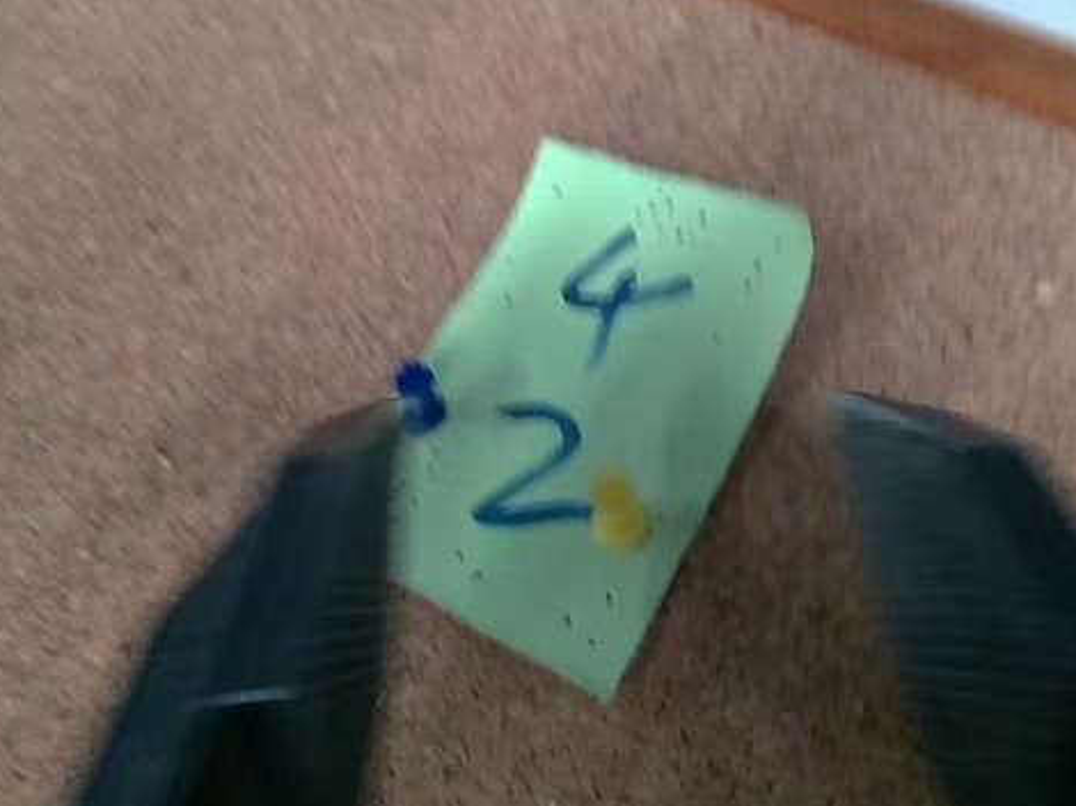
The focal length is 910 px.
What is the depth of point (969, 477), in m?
0.079
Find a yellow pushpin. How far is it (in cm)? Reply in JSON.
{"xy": [616, 511], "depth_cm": 13.0}
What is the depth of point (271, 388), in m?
0.147
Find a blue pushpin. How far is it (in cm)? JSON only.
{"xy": [417, 388], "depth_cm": 13.9}
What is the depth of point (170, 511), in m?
0.138
